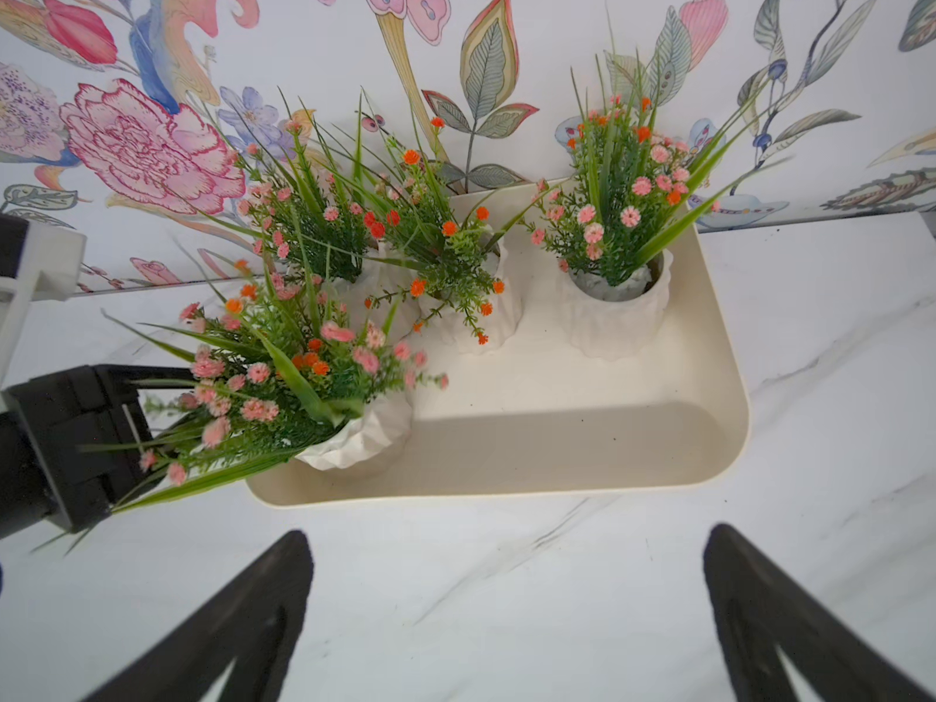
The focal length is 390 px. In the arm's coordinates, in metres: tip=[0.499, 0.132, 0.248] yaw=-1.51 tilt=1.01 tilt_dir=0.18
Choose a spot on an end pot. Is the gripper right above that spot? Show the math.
End pot: pixel (613, 316)
Going straight down, the gripper lands at: (559, 579)
Offset right in the picture ≈ 0.055 m
Offset up in the picture ≈ 0.159 m
Picture right, in the arm's axes = (cos(yaw), sin(yaw)) = (cos(-1.51), sin(-1.51)) = (0.061, -0.998)
Picture up, in the arm's axes = (-sin(yaw), cos(yaw)) = (0.998, 0.061)
Move = offset right × picture right + offset up × picture up = 0.055 × (0.061, -0.998) + 0.159 × (0.998, 0.061) = (0.162, -0.045) m
New position = tip + move = (0.499, 0.132) + (0.162, -0.045) = (0.661, 0.087) m
Distance to move = √(0.162² + (-0.045)²) = 0.168 m
Lined up (within 0.02 m)? 0.168 ≥ 0.02, so no
